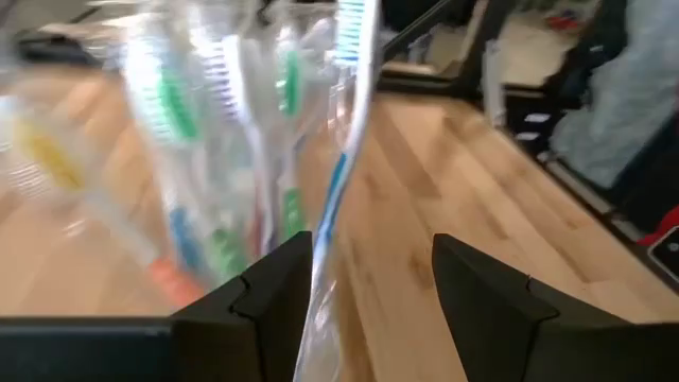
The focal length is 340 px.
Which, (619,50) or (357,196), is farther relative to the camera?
(619,50)

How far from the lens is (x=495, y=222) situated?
367mm

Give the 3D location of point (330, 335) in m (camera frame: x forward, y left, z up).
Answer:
(0.237, 0.008, -0.098)

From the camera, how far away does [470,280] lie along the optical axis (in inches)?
3.18

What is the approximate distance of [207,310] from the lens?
6.0 cm

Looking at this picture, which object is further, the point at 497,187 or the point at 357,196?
the point at 497,187

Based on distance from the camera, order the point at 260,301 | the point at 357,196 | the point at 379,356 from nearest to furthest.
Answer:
the point at 260,301 < the point at 379,356 < the point at 357,196

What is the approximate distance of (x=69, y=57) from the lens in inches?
19.58

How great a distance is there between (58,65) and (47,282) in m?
0.414

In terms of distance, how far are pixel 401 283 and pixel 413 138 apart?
0.262 meters

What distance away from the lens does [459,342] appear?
0.088 m

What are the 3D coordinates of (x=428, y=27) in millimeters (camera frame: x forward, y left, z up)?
(564, -142, 275)

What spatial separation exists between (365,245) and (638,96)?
2.236 metres

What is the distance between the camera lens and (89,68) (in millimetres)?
501

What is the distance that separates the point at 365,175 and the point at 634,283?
28.6 cm

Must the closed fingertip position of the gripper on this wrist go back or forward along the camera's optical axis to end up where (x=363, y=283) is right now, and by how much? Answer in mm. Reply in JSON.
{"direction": "forward", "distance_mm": 167}

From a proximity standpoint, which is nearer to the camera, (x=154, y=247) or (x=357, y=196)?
(x=154, y=247)

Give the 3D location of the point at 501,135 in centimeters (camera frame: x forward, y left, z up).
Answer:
(55.1, -25.7, 9.4)

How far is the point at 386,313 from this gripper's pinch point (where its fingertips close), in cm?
16.6

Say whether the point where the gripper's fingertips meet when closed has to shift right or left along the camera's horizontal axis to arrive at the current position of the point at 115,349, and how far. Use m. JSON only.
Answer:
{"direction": "left", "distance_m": 0.034}

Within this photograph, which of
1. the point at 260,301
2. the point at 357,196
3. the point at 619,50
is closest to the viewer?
the point at 260,301

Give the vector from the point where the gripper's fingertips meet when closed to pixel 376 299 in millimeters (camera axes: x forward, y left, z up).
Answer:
(157, -16, -63)

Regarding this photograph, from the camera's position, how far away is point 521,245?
1.129 feet

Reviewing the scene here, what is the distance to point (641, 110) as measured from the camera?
5.906ft

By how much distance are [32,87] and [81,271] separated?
339 mm

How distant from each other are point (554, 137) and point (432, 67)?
366 mm

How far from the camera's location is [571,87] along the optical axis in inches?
26.87
